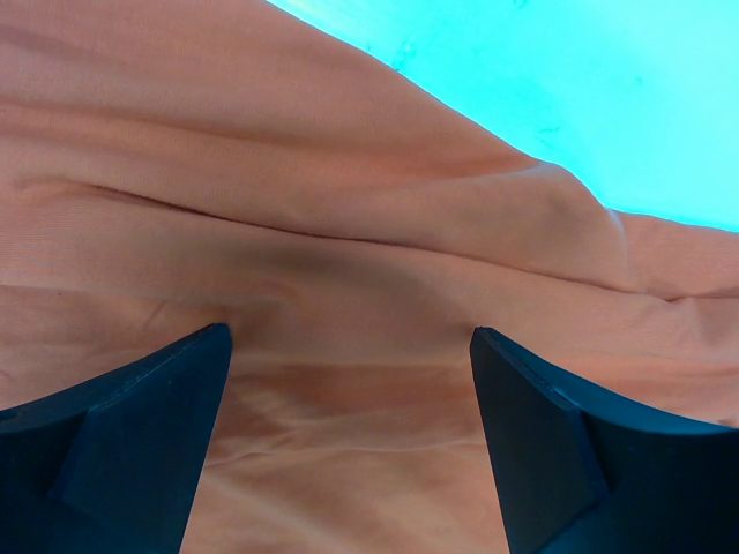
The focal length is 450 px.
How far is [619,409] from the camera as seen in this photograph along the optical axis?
78 millimetres

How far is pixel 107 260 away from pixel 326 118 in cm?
7.6

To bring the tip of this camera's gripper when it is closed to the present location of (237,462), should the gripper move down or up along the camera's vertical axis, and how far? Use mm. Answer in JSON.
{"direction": "down", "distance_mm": 49}

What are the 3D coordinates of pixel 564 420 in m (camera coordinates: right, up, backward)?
(0.035, -0.024, -0.079)

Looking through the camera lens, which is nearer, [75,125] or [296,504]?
[75,125]

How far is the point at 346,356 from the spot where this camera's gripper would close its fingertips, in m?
0.012

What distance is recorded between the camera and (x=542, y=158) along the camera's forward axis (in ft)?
0.538

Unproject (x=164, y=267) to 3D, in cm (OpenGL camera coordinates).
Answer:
(-6.1, 0.5, -13.7)

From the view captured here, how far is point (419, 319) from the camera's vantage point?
0.523 ft

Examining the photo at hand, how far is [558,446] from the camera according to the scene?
82 millimetres

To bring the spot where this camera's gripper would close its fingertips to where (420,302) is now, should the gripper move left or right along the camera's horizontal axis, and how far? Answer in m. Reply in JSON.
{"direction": "right", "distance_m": 0.025}

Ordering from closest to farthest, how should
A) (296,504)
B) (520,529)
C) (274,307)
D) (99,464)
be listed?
(99,464)
(520,529)
(274,307)
(296,504)

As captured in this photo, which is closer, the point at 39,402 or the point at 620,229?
the point at 39,402

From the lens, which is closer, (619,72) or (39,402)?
(39,402)

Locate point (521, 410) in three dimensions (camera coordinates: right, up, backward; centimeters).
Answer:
(3.5, -2.8, -10.1)

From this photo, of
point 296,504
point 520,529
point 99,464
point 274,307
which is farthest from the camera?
point 296,504

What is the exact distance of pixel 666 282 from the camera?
192 millimetres

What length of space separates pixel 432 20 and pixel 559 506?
137 millimetres

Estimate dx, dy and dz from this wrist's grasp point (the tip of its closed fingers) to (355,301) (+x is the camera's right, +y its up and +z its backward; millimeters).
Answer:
(2, 11, -4)

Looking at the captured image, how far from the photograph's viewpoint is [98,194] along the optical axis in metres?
0.129

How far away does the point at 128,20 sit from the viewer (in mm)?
121

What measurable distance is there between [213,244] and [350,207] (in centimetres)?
4.4

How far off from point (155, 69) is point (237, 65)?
0.022 meters

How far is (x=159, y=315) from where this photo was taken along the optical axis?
14.4 centimetres

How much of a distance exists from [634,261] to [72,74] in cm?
20.7

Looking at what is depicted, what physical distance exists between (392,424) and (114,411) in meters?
0.108

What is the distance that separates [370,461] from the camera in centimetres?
18.3
